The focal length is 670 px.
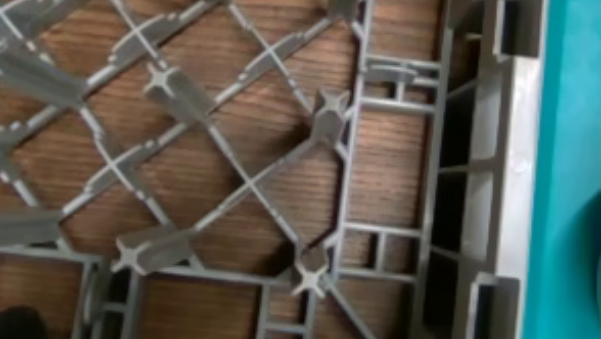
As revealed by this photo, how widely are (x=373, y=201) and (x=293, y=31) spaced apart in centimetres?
8.2

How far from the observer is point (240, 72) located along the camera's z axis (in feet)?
0.95

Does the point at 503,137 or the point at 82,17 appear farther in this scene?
the point at 82,17

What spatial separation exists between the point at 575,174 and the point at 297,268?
131 mm

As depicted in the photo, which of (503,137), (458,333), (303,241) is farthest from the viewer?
(303,241)

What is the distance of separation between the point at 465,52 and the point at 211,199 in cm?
12.4

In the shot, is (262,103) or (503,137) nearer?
(503,137)

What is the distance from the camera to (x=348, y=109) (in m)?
0.28

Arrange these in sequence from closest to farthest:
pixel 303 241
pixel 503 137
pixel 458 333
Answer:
pixel 503 137
pixel 458 333
pixel 303 241

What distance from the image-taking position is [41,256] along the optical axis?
10.90 inches

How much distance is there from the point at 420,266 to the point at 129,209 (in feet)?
0.40

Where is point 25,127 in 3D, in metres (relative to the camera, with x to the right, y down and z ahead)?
(-0.110, -0.018, 0.280)

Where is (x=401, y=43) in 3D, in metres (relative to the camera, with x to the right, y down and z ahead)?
(0.045, -0.056, 0.290)

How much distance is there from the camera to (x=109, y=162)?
0.894 feet

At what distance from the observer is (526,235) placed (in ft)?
0.62

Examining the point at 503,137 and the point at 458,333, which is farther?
the point at 458,333

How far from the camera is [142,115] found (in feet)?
0.95

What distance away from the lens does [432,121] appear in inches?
11.07

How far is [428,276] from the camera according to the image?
0.884 feet

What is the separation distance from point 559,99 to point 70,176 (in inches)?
8.44

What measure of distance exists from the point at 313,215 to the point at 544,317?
11.1cm

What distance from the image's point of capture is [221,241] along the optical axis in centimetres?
28.4

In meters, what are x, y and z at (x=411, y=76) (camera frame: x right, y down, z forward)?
(0.047, -0.039, 0.275)
